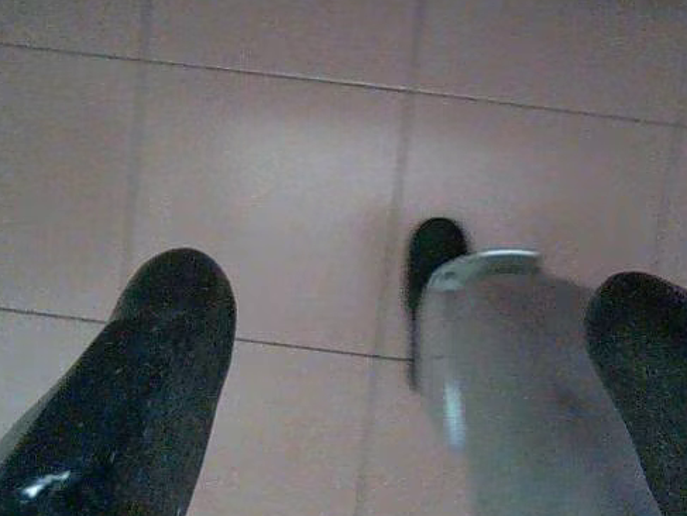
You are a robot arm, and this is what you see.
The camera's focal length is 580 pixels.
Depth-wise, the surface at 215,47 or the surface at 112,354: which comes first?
It looks like the surface at 112,354 is nearer.
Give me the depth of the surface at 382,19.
That's 0.594 m.
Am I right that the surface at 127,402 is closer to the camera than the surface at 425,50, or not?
Yes
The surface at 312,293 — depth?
About 0.627 m from the camera.
